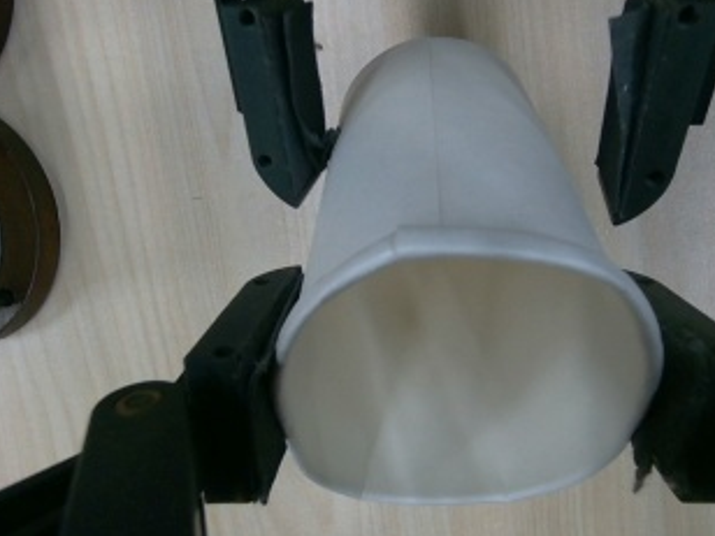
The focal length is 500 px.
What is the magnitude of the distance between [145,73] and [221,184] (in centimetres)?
5.3

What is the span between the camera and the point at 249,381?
6.7 cm

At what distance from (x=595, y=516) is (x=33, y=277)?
0.245 meters

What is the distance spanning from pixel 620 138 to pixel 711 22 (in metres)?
0.023

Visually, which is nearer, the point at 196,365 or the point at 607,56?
the point at 196,365

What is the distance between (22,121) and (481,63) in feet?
0.672

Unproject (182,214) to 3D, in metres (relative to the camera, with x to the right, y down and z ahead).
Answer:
(-0.070, -0.022, 0.210)

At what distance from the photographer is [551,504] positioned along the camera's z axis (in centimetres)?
19.1

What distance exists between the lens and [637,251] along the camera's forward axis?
17.0 cm

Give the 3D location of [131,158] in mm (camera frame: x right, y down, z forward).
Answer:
(-91, -44, 211)

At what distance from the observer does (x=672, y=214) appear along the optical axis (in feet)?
0.542

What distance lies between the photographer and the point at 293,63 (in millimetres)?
100

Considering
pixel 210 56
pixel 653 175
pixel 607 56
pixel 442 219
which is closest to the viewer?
pixel 442 219

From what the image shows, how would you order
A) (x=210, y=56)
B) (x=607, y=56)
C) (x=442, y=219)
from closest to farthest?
(x=442, y=219) → (x=607, y=56) → (x=210, y=56)

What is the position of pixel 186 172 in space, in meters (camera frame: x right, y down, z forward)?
(-0.067, -0.038, 0.207)

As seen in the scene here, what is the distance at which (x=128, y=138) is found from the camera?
0.210 m

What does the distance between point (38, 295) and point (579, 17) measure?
24.0cm

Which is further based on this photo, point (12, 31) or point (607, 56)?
point (12, 31)

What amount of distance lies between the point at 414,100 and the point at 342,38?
0.114 metres

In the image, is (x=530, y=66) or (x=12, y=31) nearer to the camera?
(x=530, y=66)

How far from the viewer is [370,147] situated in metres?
0.080

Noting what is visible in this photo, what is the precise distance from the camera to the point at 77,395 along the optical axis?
23.6cm

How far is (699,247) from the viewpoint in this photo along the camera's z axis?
0.165m
